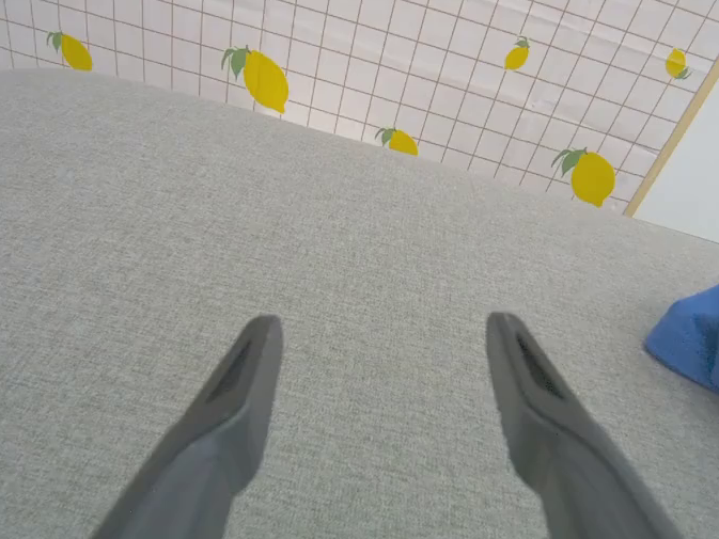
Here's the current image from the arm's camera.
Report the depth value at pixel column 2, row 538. I'd estimate 13.9cm.
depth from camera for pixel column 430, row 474 About 17.9cm from the camera.
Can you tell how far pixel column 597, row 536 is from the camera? Roughly 5.9cm.
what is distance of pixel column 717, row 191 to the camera Close to 105.4cm.
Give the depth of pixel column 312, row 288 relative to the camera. Approximately 24.0cm.
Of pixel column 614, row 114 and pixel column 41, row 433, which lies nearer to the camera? Pixel column 41, row 433 sits closer.
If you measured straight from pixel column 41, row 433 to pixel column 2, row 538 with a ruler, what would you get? Approximately 3.3cm.
